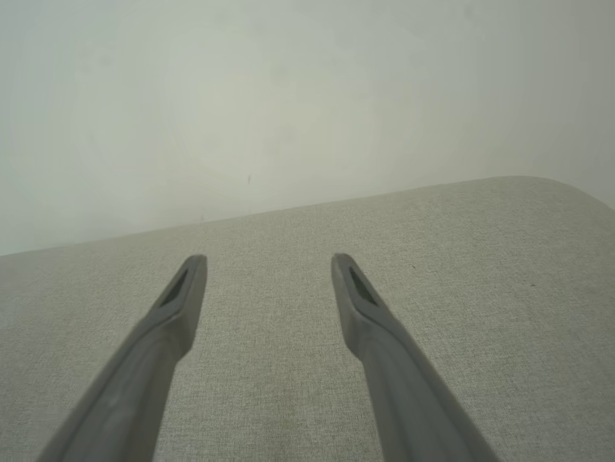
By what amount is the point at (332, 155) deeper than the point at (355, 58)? About 8.1cm.
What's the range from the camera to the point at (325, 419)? About 19.7cm.
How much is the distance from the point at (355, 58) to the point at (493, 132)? About 26.1cm.
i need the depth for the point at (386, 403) About 6.9cm.
